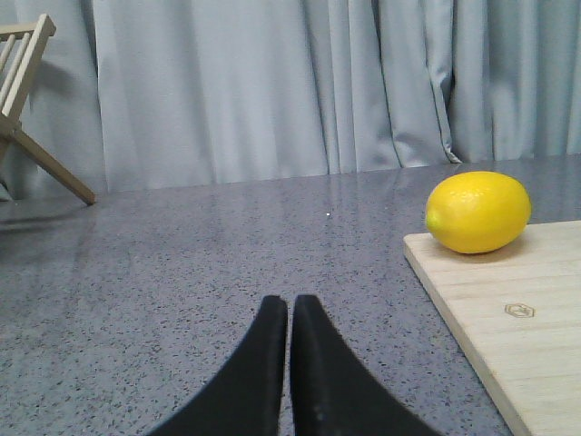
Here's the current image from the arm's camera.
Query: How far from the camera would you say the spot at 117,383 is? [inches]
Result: 11.1 inches.
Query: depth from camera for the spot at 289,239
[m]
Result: 0.481 meters.
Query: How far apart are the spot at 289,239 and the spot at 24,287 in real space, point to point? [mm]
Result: 260 millimeters.
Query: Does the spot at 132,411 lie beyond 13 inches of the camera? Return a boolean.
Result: False
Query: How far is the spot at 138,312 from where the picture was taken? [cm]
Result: 36.3 centimeters.
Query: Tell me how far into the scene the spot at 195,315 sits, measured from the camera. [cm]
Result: 34.8 centimeters.
